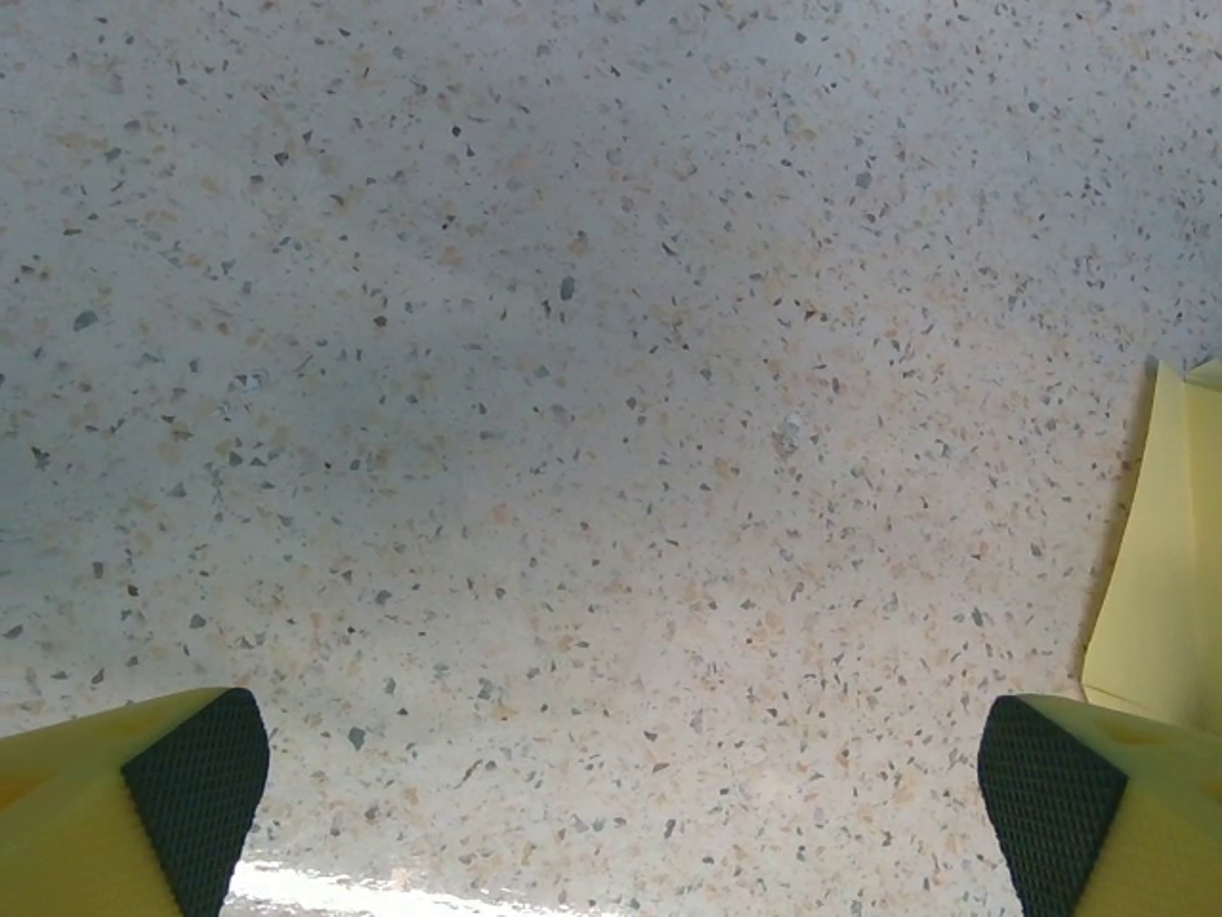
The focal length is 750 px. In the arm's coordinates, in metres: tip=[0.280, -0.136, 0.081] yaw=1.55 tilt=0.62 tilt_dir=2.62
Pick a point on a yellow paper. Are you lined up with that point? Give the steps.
Yellow paper: at (1165, 574)
Going straight down, the gripper lands at: (517, 634)
Gap right in the image ~ 0.190 m
Gap up in the image ~ 0.008 m
Image right, in the arm's axes = (cos(yaw), sin(yaw)) = (cos(1.55), sin(1.55)) = (0.021, 1.000)
Image up, in the arm's axes = (-sin(yaw), cos(yaw)) = (-1.000, 0.021)
Move = gap right * image right + gap up * image up = 0.190 * (0.021, 1.000) + 0.008 * (-1.000, 0.021) = (-0.004, 0.190) m
Target = tip + move = (0.280, -0.136) + (-0.004, 0.190) = (0.276, 0.054) m
Length of the move = sqrt((-0.004)**2 + 0.190**2) = 0.190 m
Lined up (within 0.02 m)? 0.190 >= 0.02, so no
